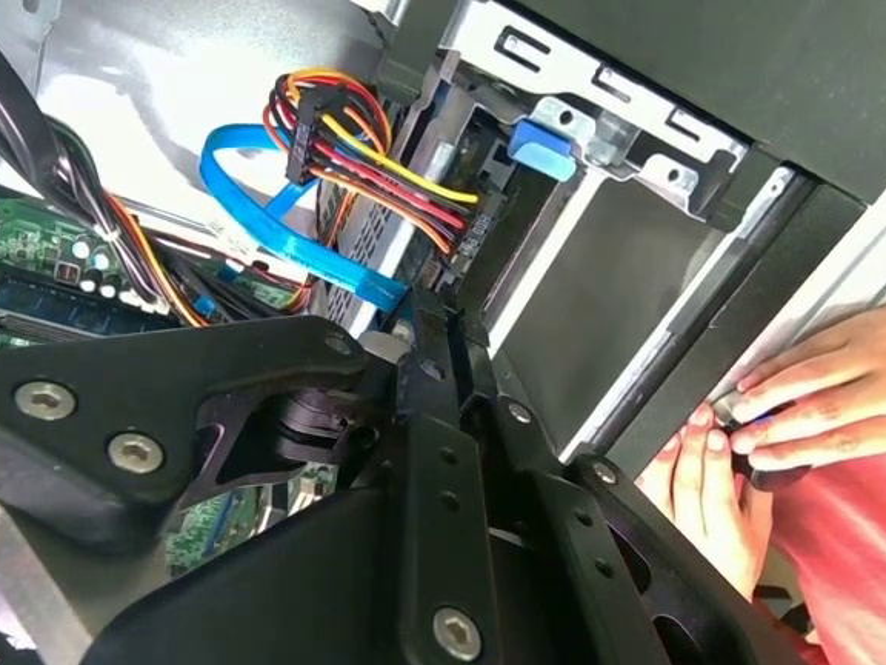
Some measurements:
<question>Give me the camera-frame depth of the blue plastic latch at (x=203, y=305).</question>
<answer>10.9 in</answer>
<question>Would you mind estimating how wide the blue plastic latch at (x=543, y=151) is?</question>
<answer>0.4 in</answer>
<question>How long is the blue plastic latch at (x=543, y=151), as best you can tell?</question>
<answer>0.7 in</answer>
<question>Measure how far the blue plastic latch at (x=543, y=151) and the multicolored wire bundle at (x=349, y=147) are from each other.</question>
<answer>1.9 in</answer>
